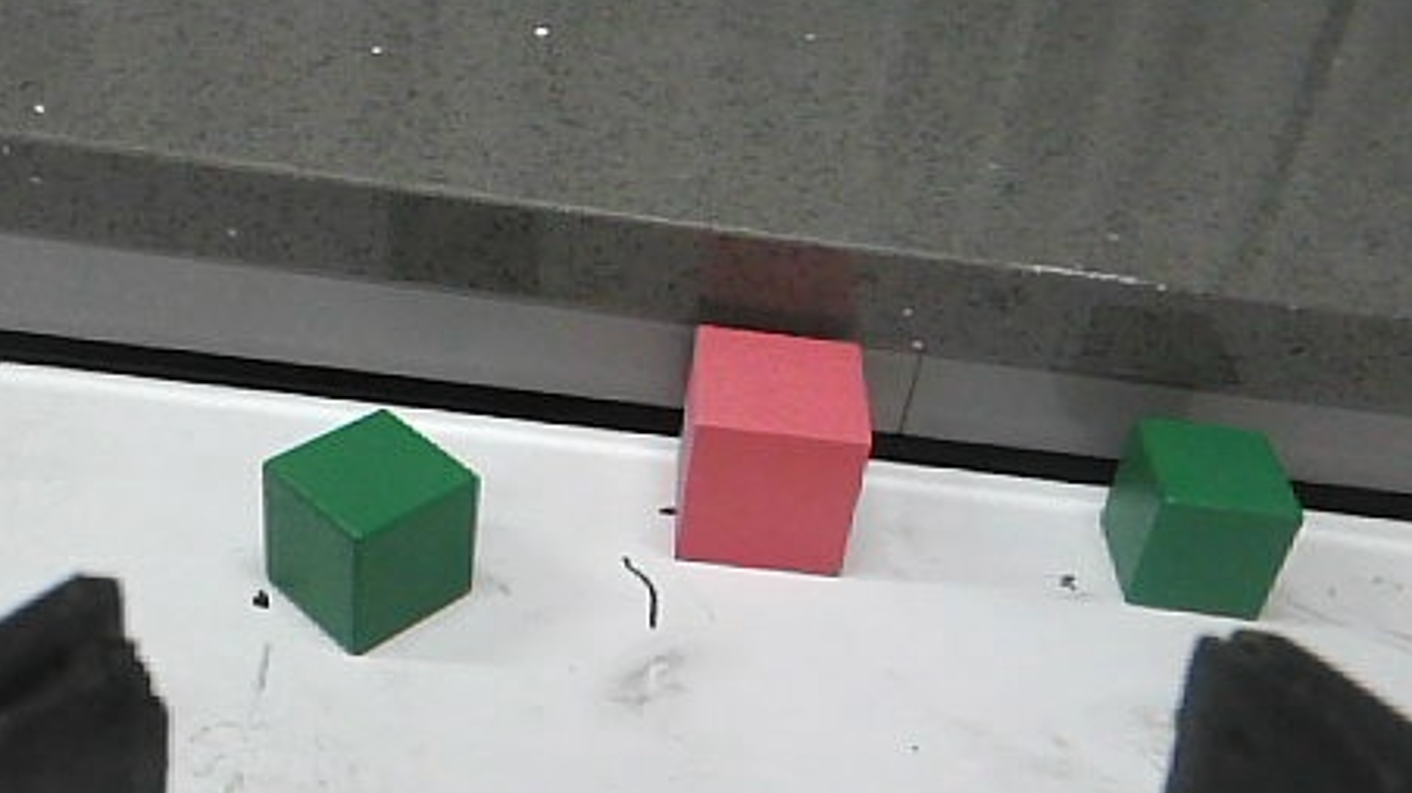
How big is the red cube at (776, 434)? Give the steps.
Actual size ~ 8.0 cm
Edge pixels: (762, 565), (787, 338)
Apparent size = sqrt((787 - 762)**2 + (565 - 338)**2) = 228 px
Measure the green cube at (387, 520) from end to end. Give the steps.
Actual size ~ 7.6 cm
Edge pixels: (270, 579), (474, 477)
Apparent size = sqrt((474 - 270)**2 + (579 - 477)**2) = 228 px
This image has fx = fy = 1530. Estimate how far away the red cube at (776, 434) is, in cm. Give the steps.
Depth = focal length * actual size / apparent size = 1530 * 8.0 / 228 = 53.7 cm
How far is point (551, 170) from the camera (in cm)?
56.0
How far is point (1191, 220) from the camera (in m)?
0.593
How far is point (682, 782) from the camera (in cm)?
45.5
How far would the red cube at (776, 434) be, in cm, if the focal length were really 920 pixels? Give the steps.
Depth = focal length * actual size / apparent size = 920 * 8.0 / 228 = 32.3 cm
